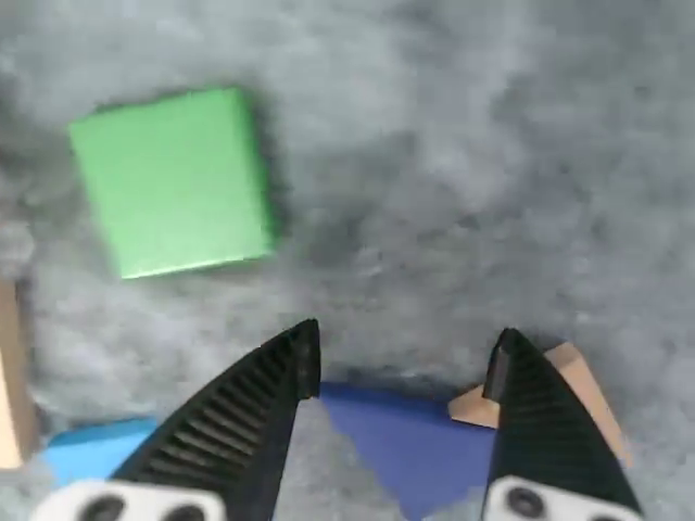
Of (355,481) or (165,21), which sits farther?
(355,481)

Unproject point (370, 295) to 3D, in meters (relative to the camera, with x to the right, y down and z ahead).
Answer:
(0.003, 0.009, 0.121)

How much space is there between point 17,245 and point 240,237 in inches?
2.24

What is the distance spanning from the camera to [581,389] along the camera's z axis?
0.123 meters

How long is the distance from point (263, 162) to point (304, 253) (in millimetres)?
23

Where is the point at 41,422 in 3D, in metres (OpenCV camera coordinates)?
(-0.087, 0.045, 0.135)

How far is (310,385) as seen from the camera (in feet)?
0.373

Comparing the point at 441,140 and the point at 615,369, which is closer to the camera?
the point at 441,140

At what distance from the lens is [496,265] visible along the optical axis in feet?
0.387

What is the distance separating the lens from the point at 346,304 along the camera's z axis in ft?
0.400

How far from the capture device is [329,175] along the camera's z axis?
0.365ft

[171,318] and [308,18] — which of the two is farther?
[171,318]

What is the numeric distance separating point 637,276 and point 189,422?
0.347ft

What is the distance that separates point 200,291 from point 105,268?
2.3 cm

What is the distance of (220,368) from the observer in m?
0.129

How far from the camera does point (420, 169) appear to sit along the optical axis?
0.110m

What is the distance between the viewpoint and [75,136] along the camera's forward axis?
10.1cm
